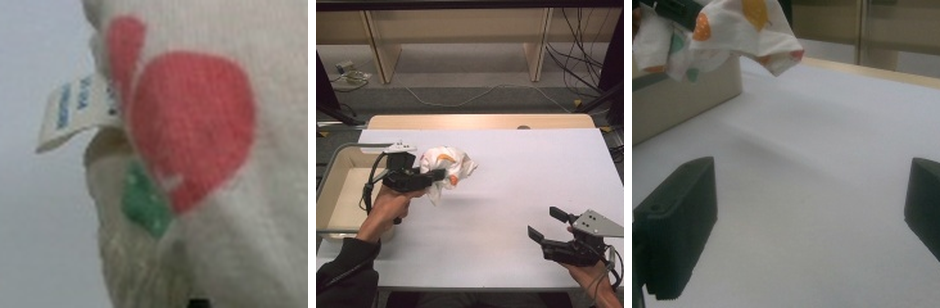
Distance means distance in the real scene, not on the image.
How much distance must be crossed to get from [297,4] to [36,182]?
25.3cm

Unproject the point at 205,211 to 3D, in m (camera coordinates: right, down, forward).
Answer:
(0.005, 0.006, 0.064)

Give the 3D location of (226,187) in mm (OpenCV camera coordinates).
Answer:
(7, 3, 63)

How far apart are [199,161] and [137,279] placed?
5.8 cm

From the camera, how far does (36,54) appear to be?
37.0cm

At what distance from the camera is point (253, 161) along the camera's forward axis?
0.063 m

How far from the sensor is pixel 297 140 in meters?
0.063

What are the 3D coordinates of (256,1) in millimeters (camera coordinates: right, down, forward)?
(11, -16, 70)

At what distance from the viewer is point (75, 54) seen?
37.3 cm

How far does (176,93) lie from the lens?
67 mm

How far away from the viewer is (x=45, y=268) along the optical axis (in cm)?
28.3

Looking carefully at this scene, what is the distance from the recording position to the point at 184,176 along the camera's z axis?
0.065 metres

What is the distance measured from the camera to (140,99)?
71 millimetres

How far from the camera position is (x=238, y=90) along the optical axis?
0.066 metres
